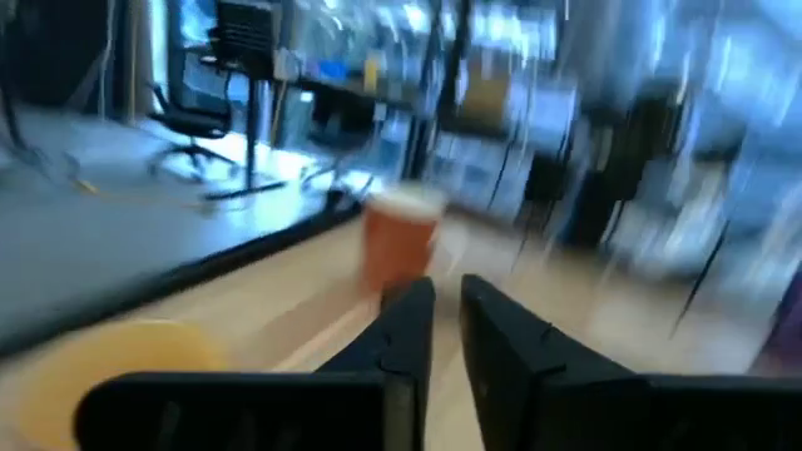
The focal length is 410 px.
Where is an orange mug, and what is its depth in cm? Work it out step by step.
Position in the image: (405, 211)
Edges: (363, 237), (432, 239)
Size in the image = sqrt((432 - 363)^2 + (239 - 237)^2) = 69 px
Physical size: about 7.7 cm
Depth = focal length * physical size / size in the image = 410 * 7.7 / 69 = 45.8 cm
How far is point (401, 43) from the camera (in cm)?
298.3
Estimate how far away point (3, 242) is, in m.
1.791
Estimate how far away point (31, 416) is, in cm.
16.5
